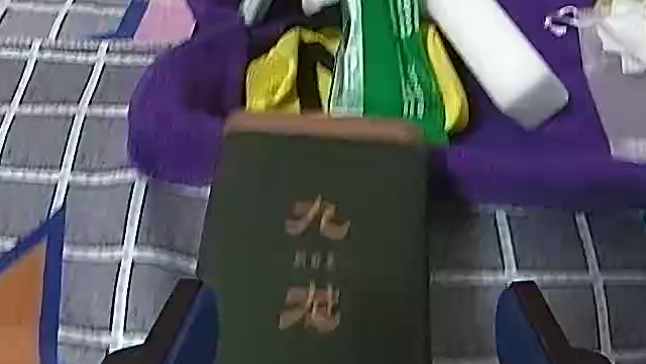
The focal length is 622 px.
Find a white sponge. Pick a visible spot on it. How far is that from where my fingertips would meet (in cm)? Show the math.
Where the fingertips would meet: pixel (355, 298), depth ≈ 13.1 cm
White sponge: pixel (493, 42), depth ≈ 29.0 cm
Ahead = object depth − fingertip depth = 29.0 − 13.1 = 15.9 cm
Right of the fingertips ≈ 6.6 cm
Down from the fingertips ≈ -8.0 cm
Straight-line distance = √(ahead² + right² + down²) = √(15.9² + 6.6² + (-8.0)²) = 19.0 cm
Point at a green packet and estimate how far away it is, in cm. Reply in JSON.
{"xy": [383, 21], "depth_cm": 29.4}
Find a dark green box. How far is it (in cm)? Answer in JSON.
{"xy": [317, 294], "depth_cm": 19.2}
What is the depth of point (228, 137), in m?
0.230
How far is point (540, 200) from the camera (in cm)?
27.9
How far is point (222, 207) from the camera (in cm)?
21.1
